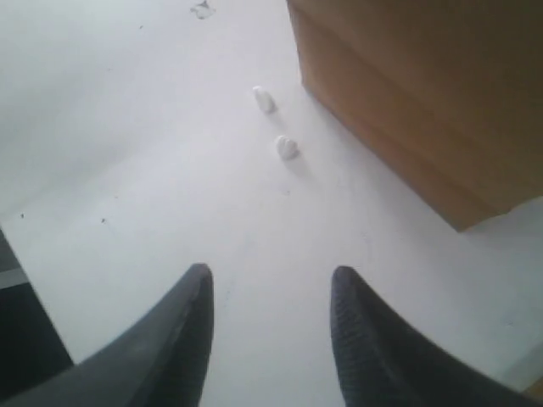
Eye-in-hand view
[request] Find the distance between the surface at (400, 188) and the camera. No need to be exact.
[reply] 0.39 m.
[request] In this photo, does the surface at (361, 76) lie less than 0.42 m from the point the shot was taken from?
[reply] Yep.
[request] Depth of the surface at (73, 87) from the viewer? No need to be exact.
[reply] 0.43 m.
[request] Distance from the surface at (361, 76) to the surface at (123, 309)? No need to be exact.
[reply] 0.27 m.
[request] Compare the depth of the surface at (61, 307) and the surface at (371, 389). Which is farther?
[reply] The surface at (61, 307).
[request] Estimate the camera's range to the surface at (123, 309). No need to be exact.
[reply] 0.36 m.
